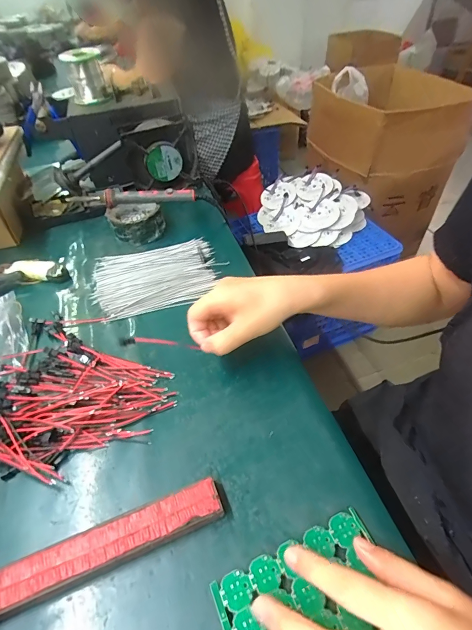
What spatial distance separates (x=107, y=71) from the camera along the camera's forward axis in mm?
1091

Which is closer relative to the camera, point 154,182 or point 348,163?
point 154,182

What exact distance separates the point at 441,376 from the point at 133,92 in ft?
2.08

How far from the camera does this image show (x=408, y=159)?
1.15 metres

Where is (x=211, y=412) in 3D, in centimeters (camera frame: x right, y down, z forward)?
(-2.4, 9.7, 35.2)

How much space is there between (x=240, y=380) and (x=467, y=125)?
1.26 metres

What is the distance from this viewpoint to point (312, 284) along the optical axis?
13.67 inches

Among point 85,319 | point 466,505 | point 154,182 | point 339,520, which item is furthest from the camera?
point 154,182

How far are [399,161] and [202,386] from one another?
3.636 feet

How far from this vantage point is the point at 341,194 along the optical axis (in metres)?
1.12

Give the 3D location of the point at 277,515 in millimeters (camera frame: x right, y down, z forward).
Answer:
(34, 162, 286)

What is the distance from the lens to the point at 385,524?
270 millimetres

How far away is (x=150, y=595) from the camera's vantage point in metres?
0.26

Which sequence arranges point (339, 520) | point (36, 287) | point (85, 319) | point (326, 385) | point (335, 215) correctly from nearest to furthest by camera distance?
point (339, 520) < point (85, 319) < point (36, 287) < point (335, 215) < point (326, 385)

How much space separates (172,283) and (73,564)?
31.3cm

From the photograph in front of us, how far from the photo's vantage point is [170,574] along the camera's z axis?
0.27 m

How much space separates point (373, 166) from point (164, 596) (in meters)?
1.22

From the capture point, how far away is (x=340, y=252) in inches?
41.37

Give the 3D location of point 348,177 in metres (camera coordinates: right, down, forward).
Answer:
(0.379, -0.462, 1.188)

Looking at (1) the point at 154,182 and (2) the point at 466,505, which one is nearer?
(2) the point at 466,505

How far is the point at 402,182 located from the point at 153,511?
1322 mm

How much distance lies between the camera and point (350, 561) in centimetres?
25.6

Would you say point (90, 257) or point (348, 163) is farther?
point (348, 163)
